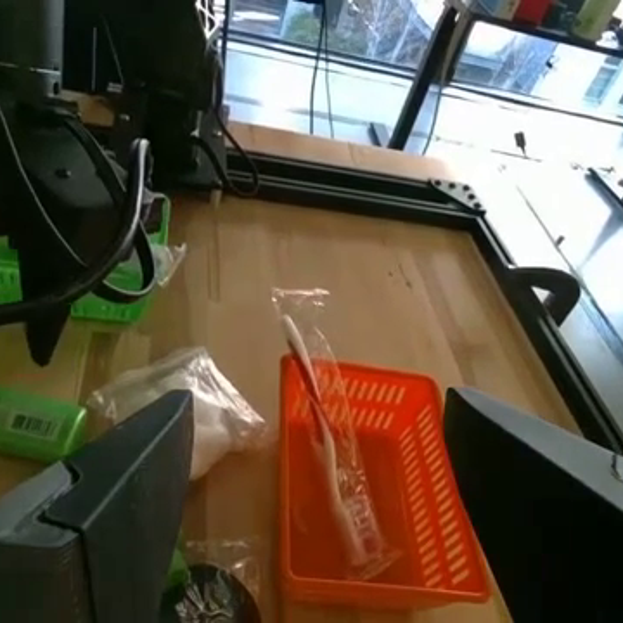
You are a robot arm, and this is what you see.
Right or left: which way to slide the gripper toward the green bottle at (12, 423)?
Left.

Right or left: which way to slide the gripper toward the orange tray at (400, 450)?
Right.

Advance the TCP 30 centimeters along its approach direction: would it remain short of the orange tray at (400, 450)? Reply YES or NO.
NO.

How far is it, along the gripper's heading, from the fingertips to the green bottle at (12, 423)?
0.188 meters.

